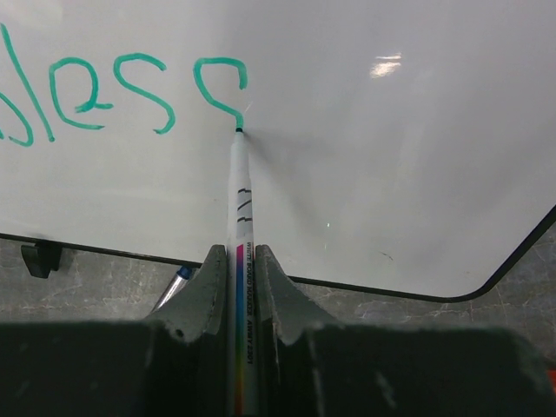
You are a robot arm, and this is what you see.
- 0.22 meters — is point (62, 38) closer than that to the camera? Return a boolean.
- True
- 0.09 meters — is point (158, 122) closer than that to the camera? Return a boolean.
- False
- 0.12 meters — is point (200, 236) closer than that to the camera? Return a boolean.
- False
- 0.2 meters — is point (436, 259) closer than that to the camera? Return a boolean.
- False
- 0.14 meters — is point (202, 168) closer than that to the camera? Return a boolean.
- False
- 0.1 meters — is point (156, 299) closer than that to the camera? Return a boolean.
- False
